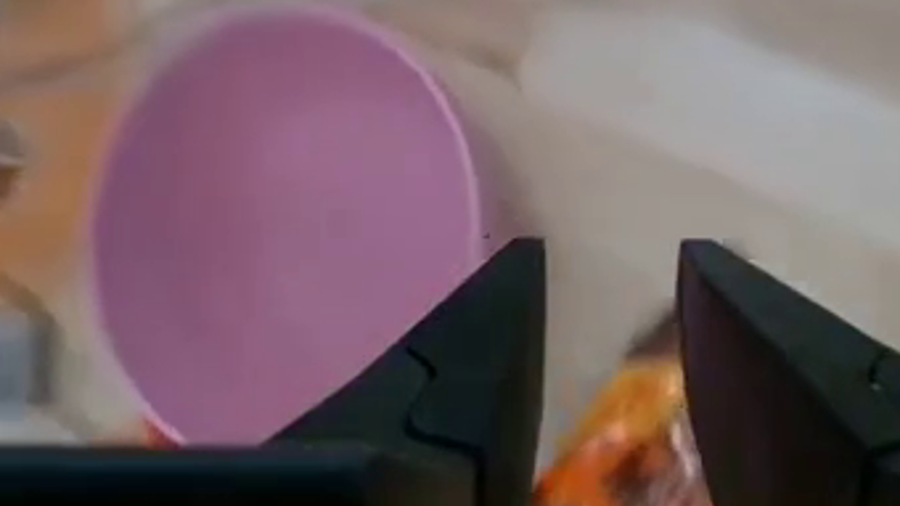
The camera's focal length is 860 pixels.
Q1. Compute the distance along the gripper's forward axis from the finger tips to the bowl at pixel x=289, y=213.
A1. 20.7 cm

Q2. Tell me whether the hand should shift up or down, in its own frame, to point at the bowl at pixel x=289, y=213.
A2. down

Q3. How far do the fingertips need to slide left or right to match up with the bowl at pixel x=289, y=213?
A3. 10.6 cm to the left

